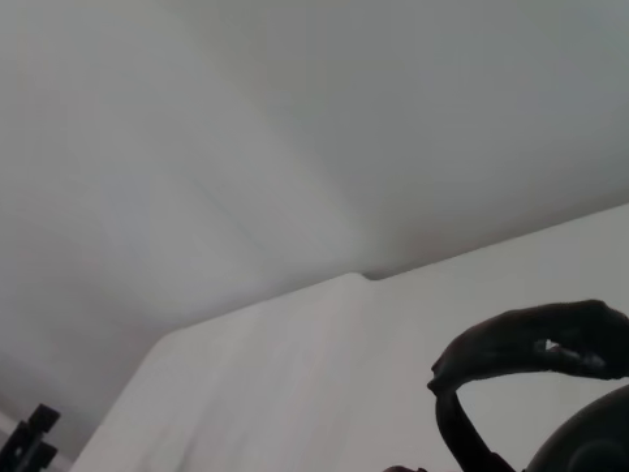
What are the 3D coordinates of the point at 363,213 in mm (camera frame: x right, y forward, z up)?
(44, 694, 20)

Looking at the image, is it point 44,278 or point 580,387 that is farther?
point 44,278

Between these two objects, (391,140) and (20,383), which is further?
(20,383)

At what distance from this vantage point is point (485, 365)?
0.736 ft

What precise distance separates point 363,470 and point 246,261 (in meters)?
0.37

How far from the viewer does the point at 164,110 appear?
704 millimetres

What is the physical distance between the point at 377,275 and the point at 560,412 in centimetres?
35.7

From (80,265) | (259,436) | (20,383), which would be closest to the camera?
(259,436)

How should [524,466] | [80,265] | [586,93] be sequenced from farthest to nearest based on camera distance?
[80,265] > [586,93] > [524,466]

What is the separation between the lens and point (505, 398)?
0.45 meters

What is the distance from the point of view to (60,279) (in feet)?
3.50

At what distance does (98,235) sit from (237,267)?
0.18 meters

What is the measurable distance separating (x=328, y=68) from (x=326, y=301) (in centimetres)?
23.9

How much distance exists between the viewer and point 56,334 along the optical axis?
121.1 cm

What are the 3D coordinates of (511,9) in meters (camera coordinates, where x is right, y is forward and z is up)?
(0.120, 0.479, 0.138)

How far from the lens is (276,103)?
25.00 inches

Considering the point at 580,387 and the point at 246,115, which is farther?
the point at 246,115

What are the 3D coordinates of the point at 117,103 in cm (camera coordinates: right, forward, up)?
(-17.6, 72.6, 11.9)

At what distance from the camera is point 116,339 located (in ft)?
3.73

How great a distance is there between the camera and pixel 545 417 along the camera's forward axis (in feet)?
1.37

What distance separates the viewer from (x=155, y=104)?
703 mm

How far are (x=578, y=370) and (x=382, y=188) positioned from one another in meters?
0.46

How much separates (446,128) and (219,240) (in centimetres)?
33.6
